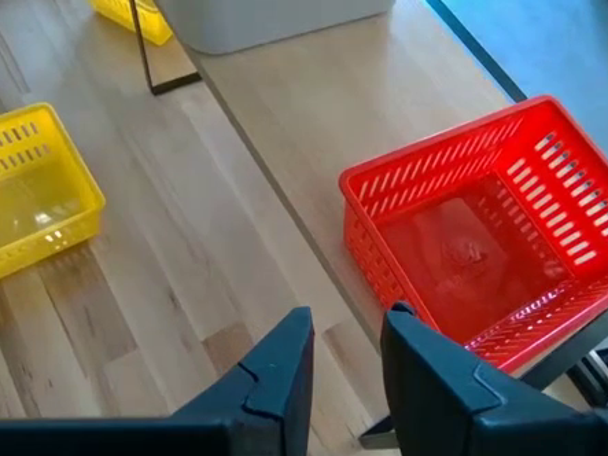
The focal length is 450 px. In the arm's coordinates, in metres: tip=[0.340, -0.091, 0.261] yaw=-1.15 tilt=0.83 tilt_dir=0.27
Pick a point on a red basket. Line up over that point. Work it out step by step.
Red basket: pixel (498, 225)
Going straight down, the gripper lands at: (266, 421)
Error right in the picture ≈ 0.137 m
Error up in the picture ≈ 0.110 m
Picture right, in the arm's axes = (cos(yaw), sin(yaw)) = (cos(-1.15), sin(-1.15)) = (0.408, -0.913)
Picture up, in the arm's axes = (-sin(yaw), cos(yaw)) = (0.913, 0.408)
Move = error right × picture right + error up × picture up = 0.137 × (0.408, -0.913) + 0.110 × (0.913, 0.408) = (0.156, -0.080) m
Target = tip + move = (0.340, -0.091) + (0.156, -0.080) = (0.496, -0.171) m
Length of the move = √(0.156² + (-0.080)²) = 0.175 m
Lined up before moving (within 0.02 m)? 0.175 ≥ 0.02, so no
